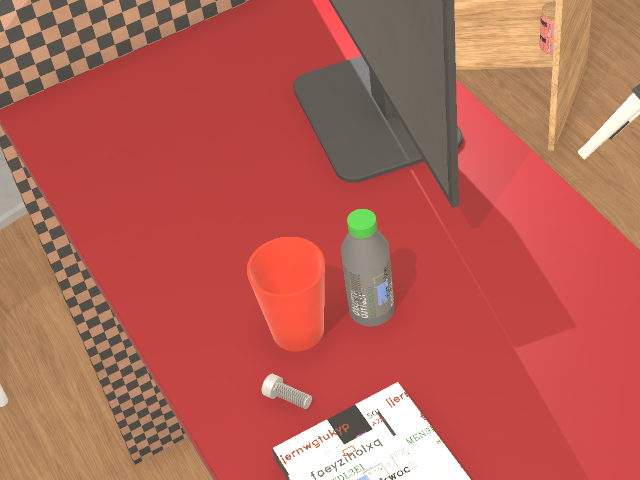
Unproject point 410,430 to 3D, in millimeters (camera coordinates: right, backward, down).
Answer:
(92, -1215, 194)

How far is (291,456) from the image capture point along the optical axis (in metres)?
1.21

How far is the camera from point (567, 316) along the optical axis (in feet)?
4.32

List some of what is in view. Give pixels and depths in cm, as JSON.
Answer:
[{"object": "cup", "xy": [290, 275], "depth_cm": 132.1}, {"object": "bolt", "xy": [284, 391], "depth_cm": 126.8}]

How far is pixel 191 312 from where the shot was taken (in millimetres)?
1376

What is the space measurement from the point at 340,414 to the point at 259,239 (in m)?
0.29

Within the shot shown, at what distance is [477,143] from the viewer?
1.51m

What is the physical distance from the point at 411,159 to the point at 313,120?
150 millimetres

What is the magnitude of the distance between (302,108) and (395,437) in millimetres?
538

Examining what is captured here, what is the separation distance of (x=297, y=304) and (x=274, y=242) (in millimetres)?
79

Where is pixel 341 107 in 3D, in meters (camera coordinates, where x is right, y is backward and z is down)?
(0.028, -1.567, -0.174)

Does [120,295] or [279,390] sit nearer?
[279,390]

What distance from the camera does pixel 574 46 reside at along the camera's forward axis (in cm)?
272.9

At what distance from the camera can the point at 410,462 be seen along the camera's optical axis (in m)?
1.19

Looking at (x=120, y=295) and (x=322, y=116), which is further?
(x=322, y=116)

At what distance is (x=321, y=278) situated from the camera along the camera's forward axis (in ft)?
4.10

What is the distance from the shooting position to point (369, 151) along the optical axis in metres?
1.51

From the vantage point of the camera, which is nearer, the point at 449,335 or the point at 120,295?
the point at 449,335
